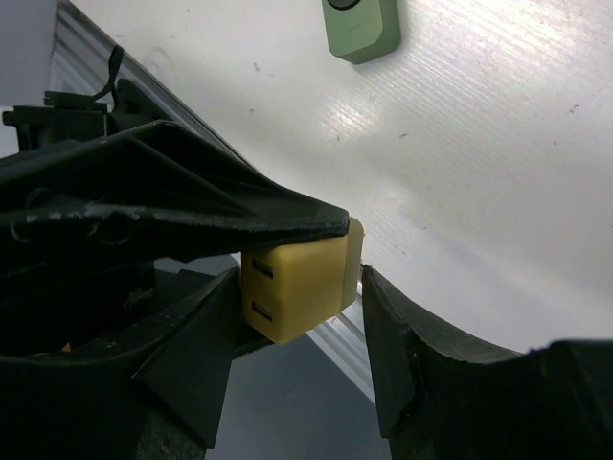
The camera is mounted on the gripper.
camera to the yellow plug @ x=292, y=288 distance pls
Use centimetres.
about 13.1 cm
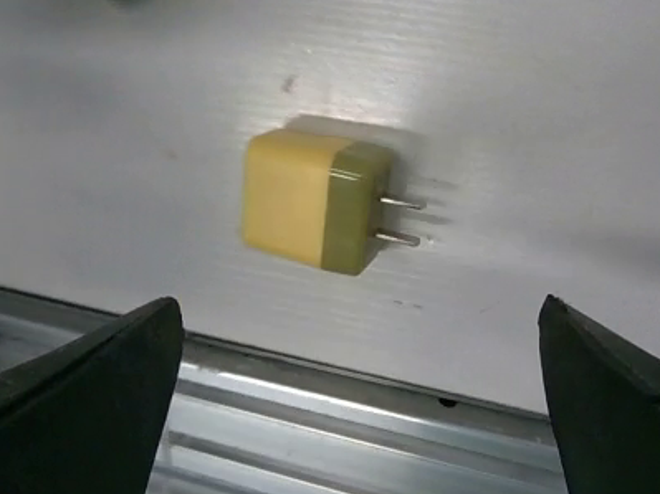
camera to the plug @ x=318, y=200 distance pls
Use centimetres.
about 20.8 cm
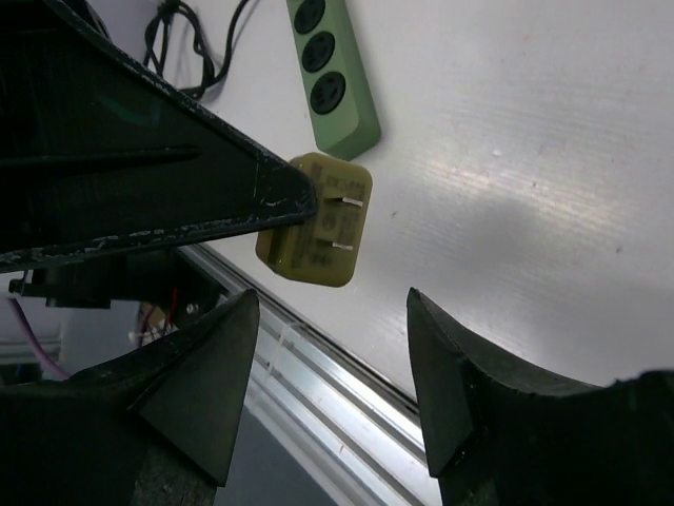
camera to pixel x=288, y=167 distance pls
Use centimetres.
about 12.2 cm
